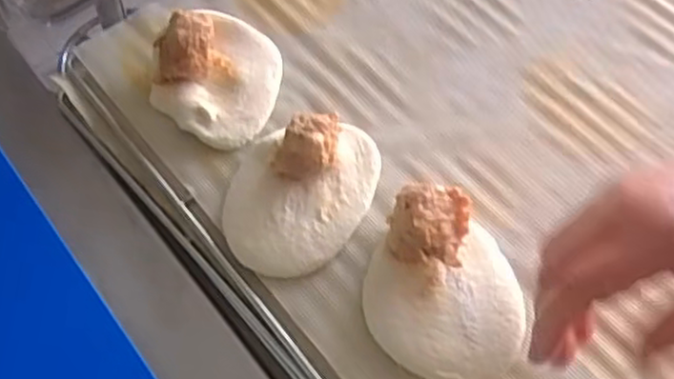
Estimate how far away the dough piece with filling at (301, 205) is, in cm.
42.5
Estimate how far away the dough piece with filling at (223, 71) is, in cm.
47.4
